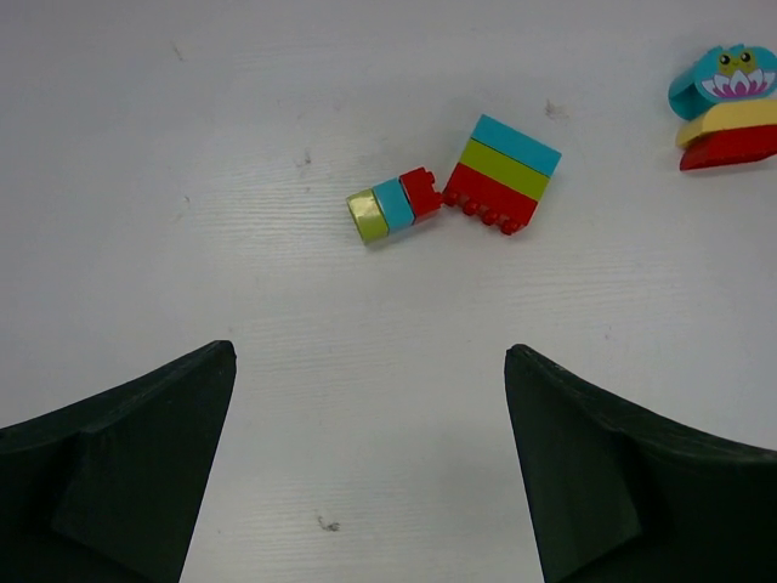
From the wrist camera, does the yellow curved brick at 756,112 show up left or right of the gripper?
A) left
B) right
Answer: B
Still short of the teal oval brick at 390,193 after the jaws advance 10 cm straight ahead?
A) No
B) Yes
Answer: B
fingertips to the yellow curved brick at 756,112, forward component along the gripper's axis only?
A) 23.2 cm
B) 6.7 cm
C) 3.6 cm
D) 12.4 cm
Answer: A
